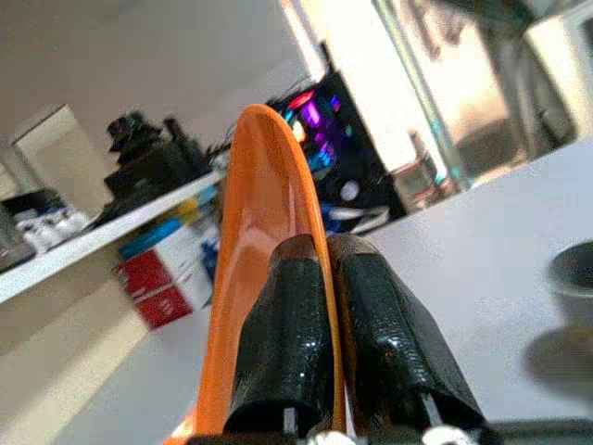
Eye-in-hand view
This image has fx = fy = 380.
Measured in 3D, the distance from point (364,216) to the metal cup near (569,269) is 65.8 cm.
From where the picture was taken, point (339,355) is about 6.8 cm away.
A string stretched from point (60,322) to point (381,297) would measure 95.2 cm.
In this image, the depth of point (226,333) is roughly 21.3 cm.
